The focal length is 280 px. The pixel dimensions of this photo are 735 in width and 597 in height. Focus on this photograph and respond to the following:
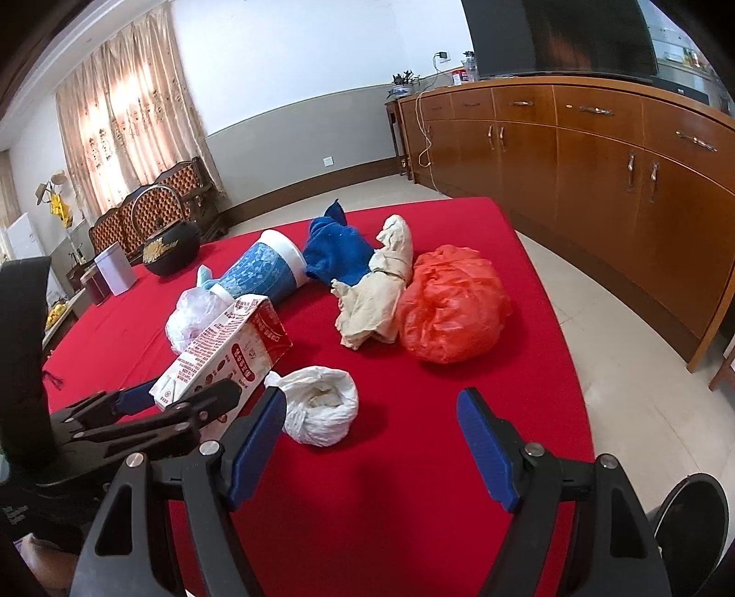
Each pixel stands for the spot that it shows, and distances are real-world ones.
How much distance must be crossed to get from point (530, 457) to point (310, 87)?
2849 millimetres

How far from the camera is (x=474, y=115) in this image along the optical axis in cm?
108.7

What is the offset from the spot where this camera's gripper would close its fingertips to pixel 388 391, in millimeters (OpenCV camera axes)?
(10, 9, 38)

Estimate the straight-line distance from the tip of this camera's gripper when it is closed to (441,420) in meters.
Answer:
0.046

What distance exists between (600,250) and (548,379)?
0.983 m

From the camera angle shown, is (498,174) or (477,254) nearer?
(477,254)

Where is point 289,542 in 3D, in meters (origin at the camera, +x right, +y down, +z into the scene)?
(-0.040, 0.113, 0.102)

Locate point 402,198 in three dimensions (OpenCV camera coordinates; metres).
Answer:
(0.237, -0.862, 1.938)

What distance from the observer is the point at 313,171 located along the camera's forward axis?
93.92 inches

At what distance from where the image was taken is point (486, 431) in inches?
3.25

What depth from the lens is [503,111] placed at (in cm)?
89.2

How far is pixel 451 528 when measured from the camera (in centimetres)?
9.7

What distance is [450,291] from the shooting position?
0.158 meters

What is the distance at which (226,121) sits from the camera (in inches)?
73.38

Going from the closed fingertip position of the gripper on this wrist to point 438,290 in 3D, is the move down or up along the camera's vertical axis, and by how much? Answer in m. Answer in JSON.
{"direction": "up", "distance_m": 0.051}

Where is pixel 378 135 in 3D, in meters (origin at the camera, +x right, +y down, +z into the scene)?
(0.075, -1.718, 2.300)

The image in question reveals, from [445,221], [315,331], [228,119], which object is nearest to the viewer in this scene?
[315,331]

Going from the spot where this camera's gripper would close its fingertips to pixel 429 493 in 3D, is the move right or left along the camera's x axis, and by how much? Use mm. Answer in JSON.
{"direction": "right", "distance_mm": 27}

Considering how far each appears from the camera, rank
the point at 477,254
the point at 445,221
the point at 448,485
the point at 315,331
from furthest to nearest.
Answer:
the point at 445,221, the point at 315,331, the point at 477,254, the point at 448,485

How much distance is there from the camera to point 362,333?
0.599ft

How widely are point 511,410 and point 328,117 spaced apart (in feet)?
8.972

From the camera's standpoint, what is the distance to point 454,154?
143.7 cm

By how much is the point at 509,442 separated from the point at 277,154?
2747 millimetres

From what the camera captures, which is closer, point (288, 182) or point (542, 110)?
point (542, 110)

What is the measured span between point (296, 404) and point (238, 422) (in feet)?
0.183

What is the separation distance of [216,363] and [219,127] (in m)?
2.761

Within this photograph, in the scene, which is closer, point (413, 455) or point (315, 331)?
point (413, 455)
